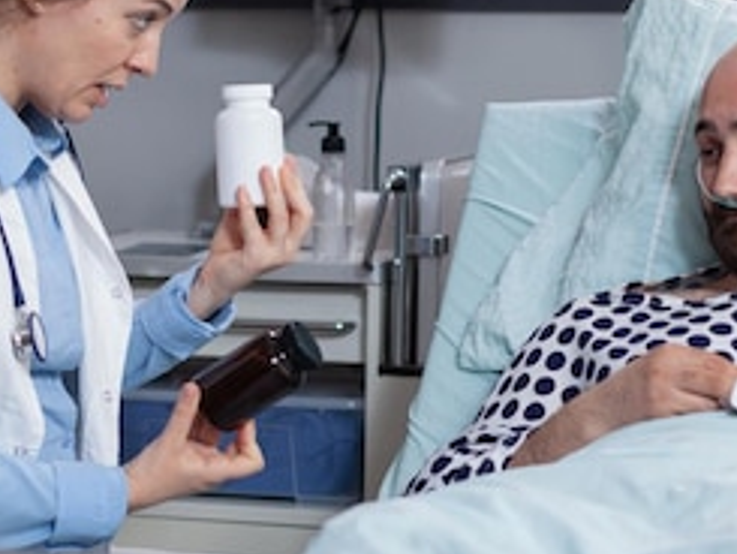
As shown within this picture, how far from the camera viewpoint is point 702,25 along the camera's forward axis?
111 inches

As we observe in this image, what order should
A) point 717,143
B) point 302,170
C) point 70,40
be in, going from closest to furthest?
point 70,40 → point 717,143 → point 302,170

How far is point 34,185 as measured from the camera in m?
2.38

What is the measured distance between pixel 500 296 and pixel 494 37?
745mm

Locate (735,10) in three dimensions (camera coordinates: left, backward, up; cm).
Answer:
(-43, -284, 31)

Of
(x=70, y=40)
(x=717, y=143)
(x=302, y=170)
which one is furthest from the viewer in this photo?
(x=302, y=170)

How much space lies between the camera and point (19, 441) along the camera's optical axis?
2241mm

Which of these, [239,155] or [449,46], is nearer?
[239,155]

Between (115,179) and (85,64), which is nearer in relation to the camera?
(85,64)

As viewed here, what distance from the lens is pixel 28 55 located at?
2.28 m

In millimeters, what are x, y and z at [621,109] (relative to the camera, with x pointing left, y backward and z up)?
(-305, -2900, 202)

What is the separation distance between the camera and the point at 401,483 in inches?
107

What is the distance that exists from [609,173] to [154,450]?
871mm

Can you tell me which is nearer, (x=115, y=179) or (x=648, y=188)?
(x=648, y=188)

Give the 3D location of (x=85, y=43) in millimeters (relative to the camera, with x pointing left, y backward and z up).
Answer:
(267, -2266, 220)

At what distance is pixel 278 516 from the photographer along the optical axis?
3035 mm

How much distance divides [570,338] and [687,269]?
0.23m

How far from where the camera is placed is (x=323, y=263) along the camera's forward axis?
10.2ft

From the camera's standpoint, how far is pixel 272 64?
3.55m

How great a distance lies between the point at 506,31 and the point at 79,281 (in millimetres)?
1252

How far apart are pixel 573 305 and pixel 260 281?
51 cm

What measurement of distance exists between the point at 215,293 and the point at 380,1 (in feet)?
3.43

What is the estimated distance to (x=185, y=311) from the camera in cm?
258
